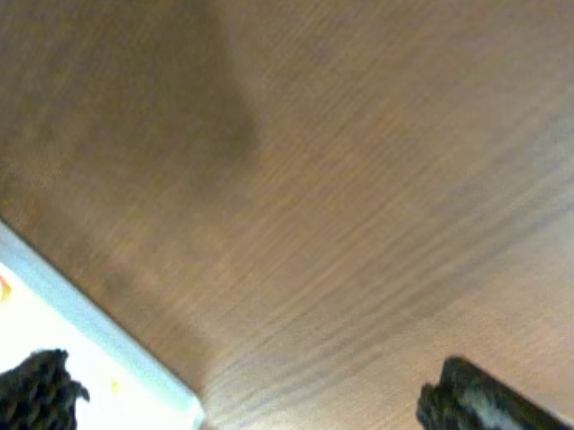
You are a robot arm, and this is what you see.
Point (x=307, y=40) appears at a camera distance of 5.8 inches.
Between point (x=163, y=347) and point (x=119, y=109), the object deeper in the scene is point (x=163, y=347).
The depth of point (x=58, y=426) is 3.5 inches.
Along the camera's viewing axis, point (x=399, y=320) is 7.0 inches out.
